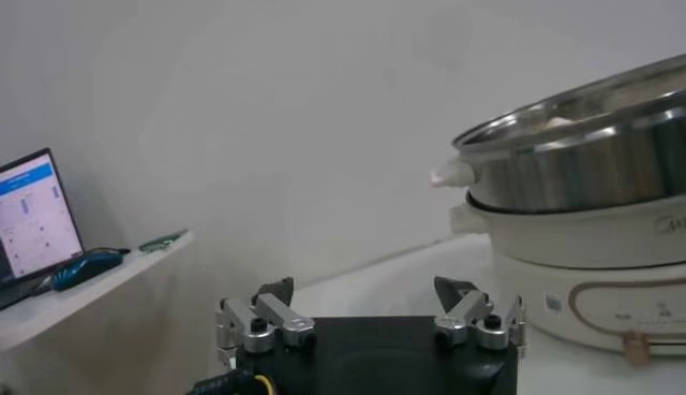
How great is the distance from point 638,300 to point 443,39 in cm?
53.8

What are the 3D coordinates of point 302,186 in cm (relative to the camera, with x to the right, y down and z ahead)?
(-8.6, -3.6, 75.8)

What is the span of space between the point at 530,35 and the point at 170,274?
91.6cm

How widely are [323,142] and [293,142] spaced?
0.064 meters

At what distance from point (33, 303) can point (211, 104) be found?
1.499 feet

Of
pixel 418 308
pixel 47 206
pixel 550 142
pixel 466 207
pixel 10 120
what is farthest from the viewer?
pixel 10 120

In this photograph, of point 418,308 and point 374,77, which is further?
point 374,77

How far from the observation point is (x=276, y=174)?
759 mm

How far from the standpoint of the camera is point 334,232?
0.773 metres

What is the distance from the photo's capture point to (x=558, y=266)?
1.062 feet

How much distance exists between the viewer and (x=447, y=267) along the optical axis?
0.616 m

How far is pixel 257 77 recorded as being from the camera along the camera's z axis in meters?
0.718

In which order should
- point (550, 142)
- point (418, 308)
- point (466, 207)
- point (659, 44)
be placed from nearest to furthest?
point (550, 142) < point (466, 207) < point (418, 308) < point (659, 44)

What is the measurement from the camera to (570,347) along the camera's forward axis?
0.345 m

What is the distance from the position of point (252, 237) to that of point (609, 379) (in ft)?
2.185

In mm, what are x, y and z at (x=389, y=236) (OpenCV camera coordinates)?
(99, 71, 759)

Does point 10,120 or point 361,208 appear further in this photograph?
point 10,120

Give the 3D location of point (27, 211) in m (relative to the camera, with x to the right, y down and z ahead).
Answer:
(-0.681, 0.019, 0.755)

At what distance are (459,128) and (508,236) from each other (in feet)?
1.250

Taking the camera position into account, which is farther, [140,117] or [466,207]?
[140,117]

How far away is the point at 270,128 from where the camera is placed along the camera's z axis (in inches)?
29.06

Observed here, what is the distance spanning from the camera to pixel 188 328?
877 millimetres

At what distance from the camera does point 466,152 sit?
37.6 centimetres
